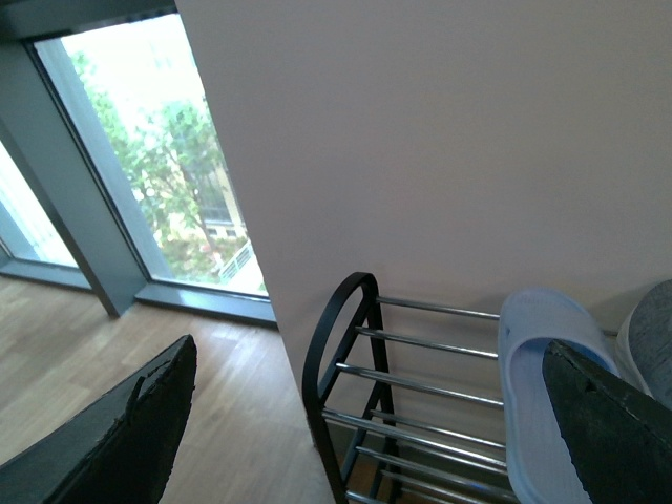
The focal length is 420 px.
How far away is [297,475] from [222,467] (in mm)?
180

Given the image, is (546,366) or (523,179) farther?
(523,179)

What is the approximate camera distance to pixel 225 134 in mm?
524

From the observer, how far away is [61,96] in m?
1.16

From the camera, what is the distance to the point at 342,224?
54.1 cm

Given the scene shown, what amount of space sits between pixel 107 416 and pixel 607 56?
428 millimetres

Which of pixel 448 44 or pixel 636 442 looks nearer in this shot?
pixel 636 442

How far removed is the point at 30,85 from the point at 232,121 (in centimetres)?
95.3

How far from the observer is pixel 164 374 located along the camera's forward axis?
81mm

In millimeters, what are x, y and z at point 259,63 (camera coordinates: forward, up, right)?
(454, 211, -83)

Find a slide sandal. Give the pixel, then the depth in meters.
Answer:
[530,389], 0.375 meters

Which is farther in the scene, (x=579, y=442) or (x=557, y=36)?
(x=557, y=36)

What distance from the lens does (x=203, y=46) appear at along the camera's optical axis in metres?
0.47

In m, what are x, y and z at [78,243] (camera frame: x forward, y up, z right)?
(1.283, 0.042, -0.798)

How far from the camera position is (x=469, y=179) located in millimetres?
445

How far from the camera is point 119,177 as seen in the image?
52.25 inches

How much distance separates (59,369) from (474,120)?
1.41 m

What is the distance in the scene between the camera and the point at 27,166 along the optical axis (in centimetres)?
112.9
